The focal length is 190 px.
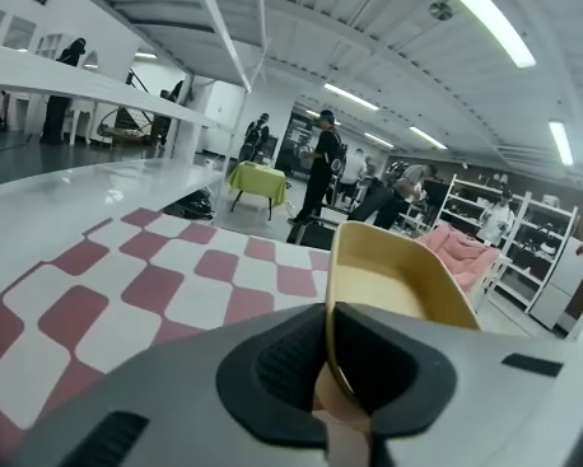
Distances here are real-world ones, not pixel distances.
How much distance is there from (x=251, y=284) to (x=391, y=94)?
446.3 cm

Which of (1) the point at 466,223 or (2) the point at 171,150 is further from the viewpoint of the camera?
(1) the point at 466,223

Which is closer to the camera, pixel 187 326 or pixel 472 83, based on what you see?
pixel 187 326

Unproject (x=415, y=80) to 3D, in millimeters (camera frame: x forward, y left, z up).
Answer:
(1947, -1774, 2289)

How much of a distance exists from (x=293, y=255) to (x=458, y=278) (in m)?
1.311

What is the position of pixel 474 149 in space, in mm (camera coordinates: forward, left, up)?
(3166, -4489, 2046)

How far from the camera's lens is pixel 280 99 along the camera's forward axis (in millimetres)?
4203

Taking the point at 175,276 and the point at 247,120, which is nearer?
the point at 175,276

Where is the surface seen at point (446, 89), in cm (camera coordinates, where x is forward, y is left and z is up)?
(193.5, -240.2, 230.9)

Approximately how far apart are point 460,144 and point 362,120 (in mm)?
2716

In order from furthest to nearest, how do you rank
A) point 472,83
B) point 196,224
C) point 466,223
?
point 466,223
point 472,83
point 196,224

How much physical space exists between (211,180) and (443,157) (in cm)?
560.8

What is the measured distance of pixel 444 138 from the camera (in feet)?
11.619

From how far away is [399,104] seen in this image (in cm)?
325.8

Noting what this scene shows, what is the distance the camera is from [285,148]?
4774mm

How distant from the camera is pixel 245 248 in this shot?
1.346 feet

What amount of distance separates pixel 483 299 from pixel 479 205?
9.147 feet

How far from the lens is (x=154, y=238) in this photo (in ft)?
1.114

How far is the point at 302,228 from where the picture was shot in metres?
1.290

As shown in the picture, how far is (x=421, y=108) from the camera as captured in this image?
2926 mm

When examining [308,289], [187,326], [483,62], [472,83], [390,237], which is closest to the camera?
[390,237]

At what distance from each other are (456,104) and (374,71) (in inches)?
61.59

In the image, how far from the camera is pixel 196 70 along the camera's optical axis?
1.254 m
